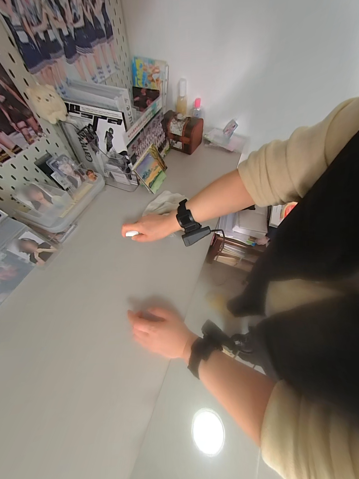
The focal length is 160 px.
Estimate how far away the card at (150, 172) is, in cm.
56.7
